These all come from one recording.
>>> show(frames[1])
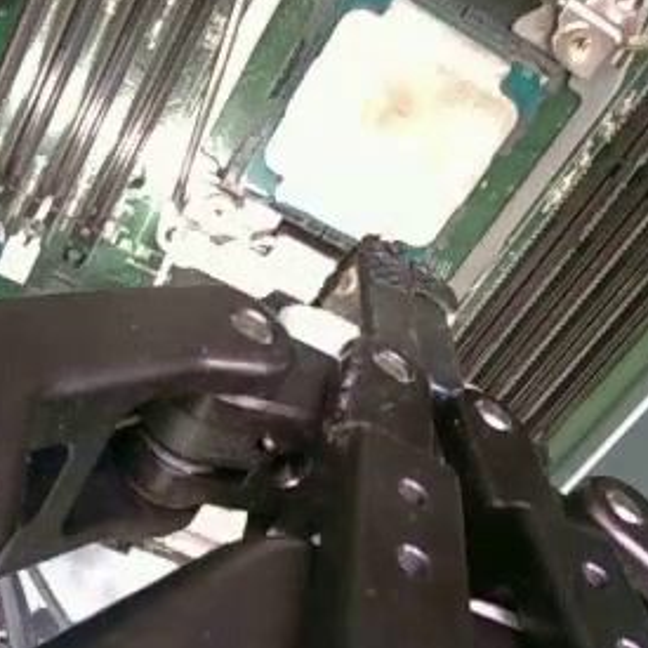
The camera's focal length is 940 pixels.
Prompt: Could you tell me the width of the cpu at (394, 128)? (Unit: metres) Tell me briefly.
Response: Probably around 0.043 m.

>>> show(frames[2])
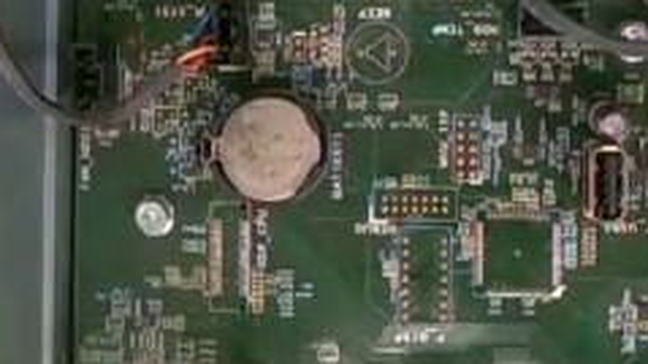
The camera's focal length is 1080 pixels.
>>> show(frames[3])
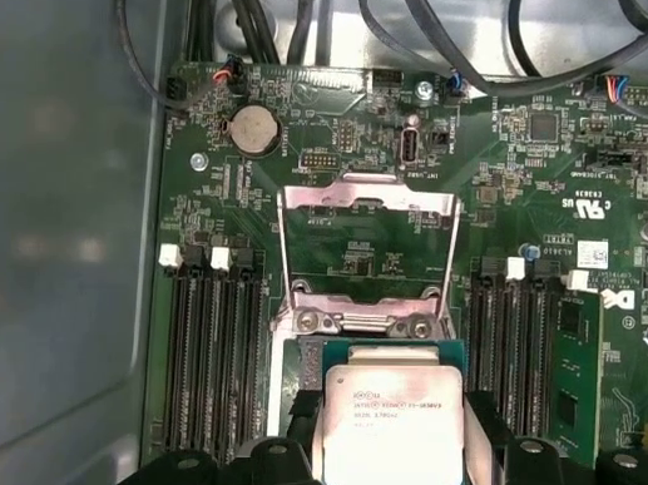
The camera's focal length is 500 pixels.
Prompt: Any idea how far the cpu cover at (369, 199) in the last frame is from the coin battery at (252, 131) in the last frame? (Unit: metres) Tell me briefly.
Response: Around 0.056 m.

